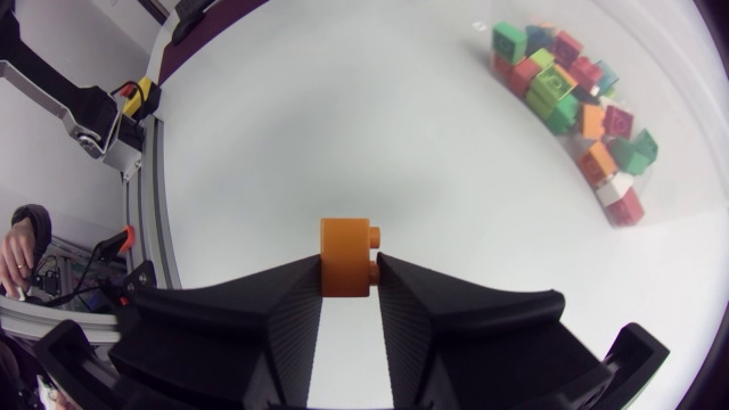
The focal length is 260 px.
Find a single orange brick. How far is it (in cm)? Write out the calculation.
Position in the image: (345, 256)
Edges: (320, 257), (369, 257)
Apparent size = 369 − 320 = 49 px
Real size ≈ 1.9 cm
Distance = focal length × real size ÷ apparent size = 260 × 1.9 ÷ 49 = 10.1 cm
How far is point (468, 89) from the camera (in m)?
0.239
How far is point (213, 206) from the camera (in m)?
0.274
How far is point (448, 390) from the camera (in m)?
0.030
